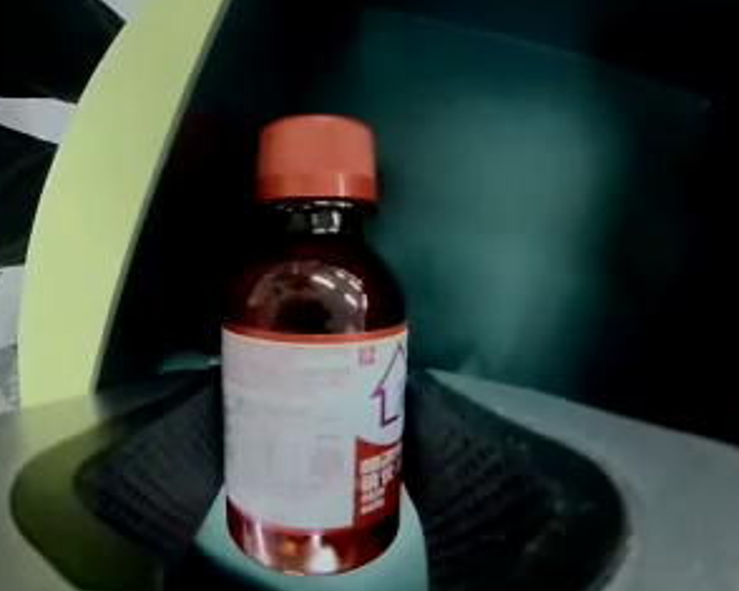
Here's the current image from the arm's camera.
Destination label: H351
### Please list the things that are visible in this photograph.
A capped bottle and gripper fingers

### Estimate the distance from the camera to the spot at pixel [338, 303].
Approximately 0.084 meters.

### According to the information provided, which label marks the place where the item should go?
H351

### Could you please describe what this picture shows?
A brown bottle with a reddish cap and a mostly white label stands between dark, textured gripper fingers against a dark teal background.

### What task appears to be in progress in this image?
Gripping or handling a bottle

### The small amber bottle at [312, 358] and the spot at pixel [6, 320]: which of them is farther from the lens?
The spot at pixel [6, 320] is the more distant one.

